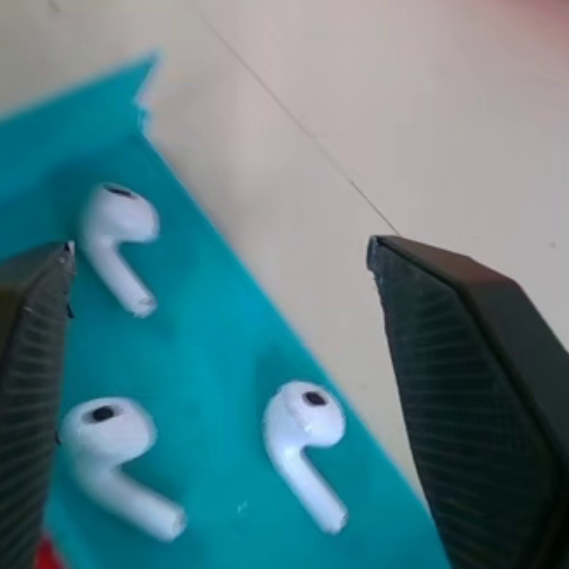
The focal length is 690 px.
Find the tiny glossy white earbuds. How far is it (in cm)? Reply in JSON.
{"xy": [305, 428], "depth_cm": 17.0}
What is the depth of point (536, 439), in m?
0.06
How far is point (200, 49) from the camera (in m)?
0.25
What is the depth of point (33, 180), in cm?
19.6
